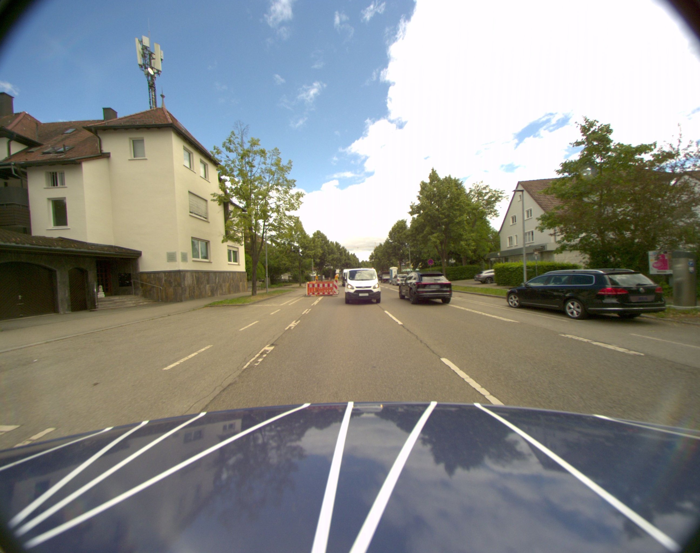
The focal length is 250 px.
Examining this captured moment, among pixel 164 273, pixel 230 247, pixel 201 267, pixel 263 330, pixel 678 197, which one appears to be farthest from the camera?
pixel 230 247

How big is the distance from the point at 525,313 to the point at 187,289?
18.4 m

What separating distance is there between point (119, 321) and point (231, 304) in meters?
5.09

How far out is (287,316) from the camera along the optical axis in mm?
10615

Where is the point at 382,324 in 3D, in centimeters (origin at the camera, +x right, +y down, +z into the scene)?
(106, 154, 847)

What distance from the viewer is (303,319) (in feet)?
32.4

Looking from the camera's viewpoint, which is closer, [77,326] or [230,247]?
[77,326]

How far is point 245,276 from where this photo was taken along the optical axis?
957 inches

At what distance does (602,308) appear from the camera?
262 inches

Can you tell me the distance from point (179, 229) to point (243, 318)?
9428 millimetres

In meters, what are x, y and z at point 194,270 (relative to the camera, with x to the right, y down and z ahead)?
(-10.65, -0.59, 16.69)

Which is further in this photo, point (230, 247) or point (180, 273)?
point (230, 247)

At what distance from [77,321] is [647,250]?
82.2 ft

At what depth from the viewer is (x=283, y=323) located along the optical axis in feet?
29.7

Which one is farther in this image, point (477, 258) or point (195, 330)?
point (477, 258)

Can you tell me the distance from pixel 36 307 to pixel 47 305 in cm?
43

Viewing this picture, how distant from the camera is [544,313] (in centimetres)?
950

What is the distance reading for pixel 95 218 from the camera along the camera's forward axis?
1416cm

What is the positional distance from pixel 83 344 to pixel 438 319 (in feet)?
35.2

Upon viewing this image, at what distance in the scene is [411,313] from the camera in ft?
34.3

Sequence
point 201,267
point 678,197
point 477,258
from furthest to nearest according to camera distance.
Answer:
1. point 477,258
2. point 201,267
3. point 678,197

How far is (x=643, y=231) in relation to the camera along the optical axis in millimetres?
10991

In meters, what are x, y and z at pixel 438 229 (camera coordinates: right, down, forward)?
(8.03, -4.59, 22.53)
